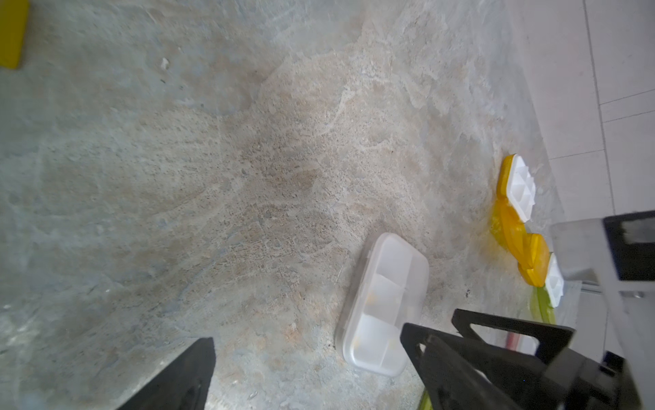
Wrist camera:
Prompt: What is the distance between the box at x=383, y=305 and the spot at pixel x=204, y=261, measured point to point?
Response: 14.1 centimetres

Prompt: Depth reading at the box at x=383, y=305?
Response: 18.9 centimetres

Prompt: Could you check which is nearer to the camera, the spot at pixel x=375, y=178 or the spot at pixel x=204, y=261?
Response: the spot at pixel x=204, y=261

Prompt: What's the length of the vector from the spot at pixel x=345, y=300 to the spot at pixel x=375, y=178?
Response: 9.3 centimetres

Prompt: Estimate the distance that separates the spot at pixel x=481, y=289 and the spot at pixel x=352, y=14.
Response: 31.3 centimetres

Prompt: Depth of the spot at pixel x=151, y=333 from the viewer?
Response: 10.6 centimetres

